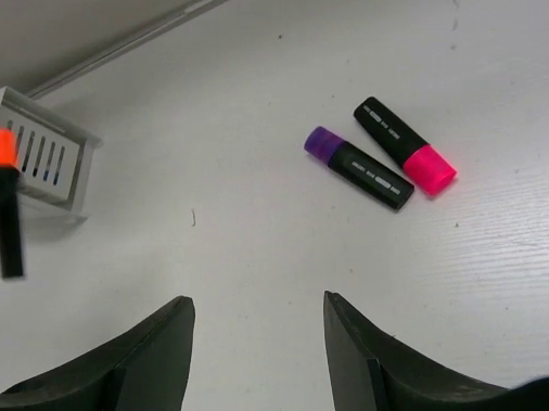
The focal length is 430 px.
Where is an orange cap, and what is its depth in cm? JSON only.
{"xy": [0, 139], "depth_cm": 28.9}
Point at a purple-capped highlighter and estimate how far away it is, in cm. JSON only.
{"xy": [344, 158], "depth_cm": 35.7}
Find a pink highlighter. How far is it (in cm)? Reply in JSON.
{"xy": [415, 155], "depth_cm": 32.8}
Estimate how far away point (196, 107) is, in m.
0.485
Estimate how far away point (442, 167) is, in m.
0.317
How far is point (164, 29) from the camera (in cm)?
55.9
